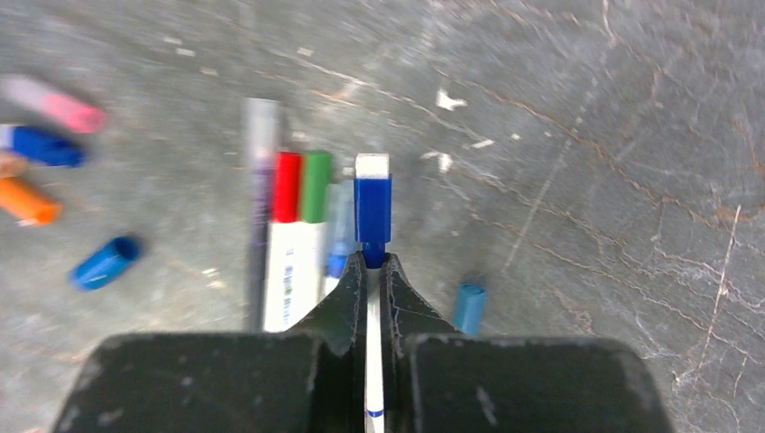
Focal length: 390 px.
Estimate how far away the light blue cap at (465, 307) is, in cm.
17.5
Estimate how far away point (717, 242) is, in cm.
15.6
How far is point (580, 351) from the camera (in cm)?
3.3
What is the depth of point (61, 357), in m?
0.226
